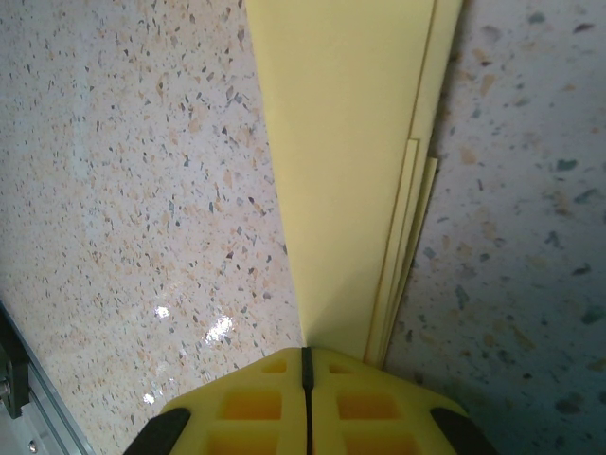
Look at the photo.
- pixel x=76, y=103 camera range: 15.4 centimeters
- pixel x=193, y=170 depth (from camera): 11.2 centimeters
- distance pixel x=433, y=191 to pixel x=469, y=53: 2.4 centimeters
- camera depth of pixel x=199, y=413: 6.1 centimeters
- depth order pixel x=433, y=191 vs pixel x=235, y=70 - farther: pixel x=235, y=70
- pixel x=239, y=216 camera range: 10.3 centimeters
- pixel x=469, y=53 z distance from camera: 6.1 centimeters
- pixel x=76, y=103 to pixel x=235, y=70 straight line: 9.8 centimeters
